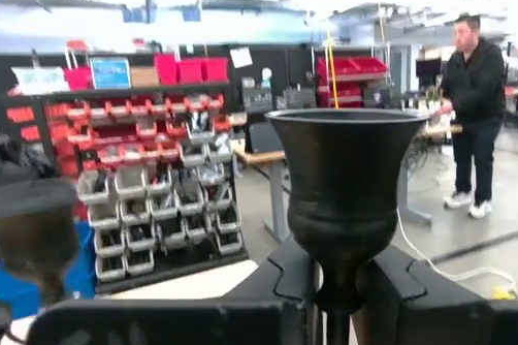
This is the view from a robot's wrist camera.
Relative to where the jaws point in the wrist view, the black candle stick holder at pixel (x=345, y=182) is 3.0 centimeters up.
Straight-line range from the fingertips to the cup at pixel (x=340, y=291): 3.2 centimeters.
